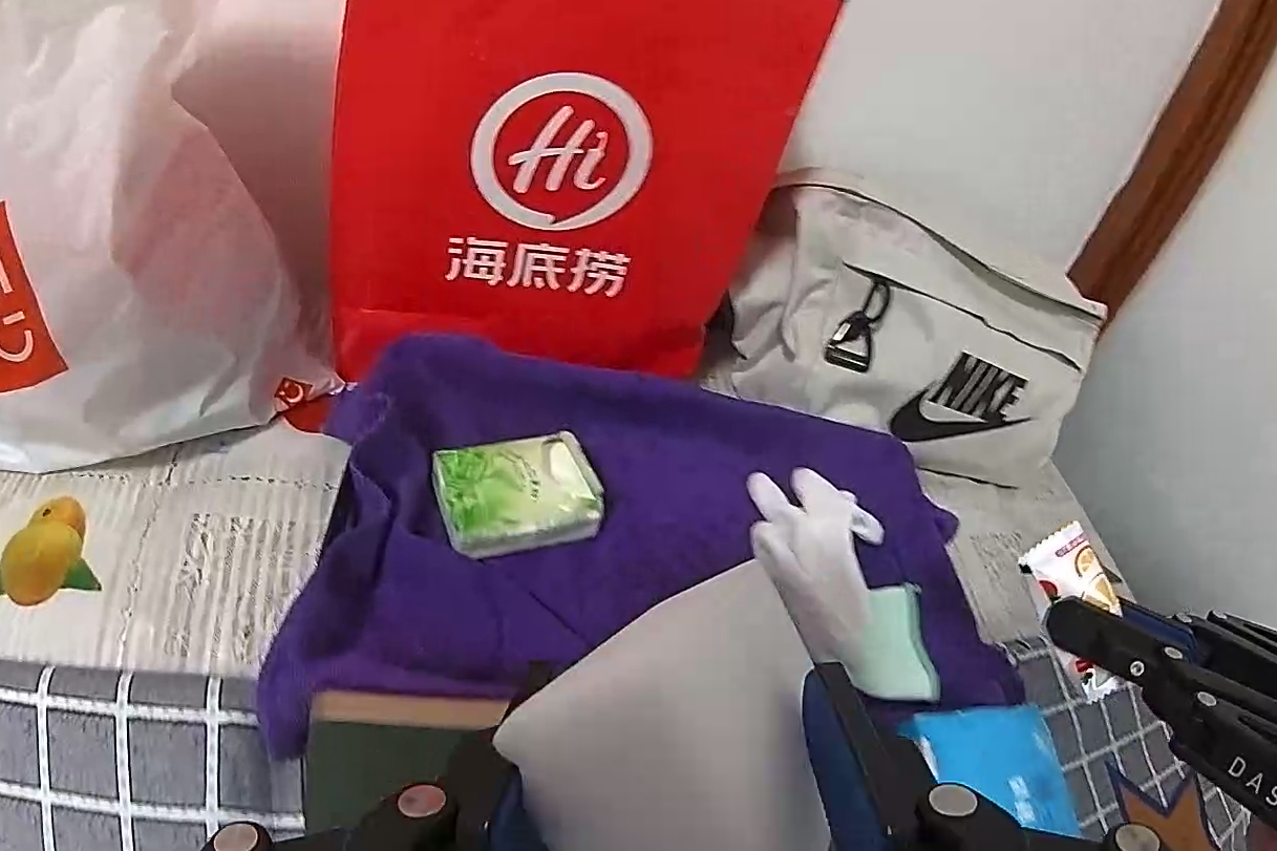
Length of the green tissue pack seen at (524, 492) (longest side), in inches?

3.1 in

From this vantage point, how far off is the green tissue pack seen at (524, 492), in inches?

11.7 in

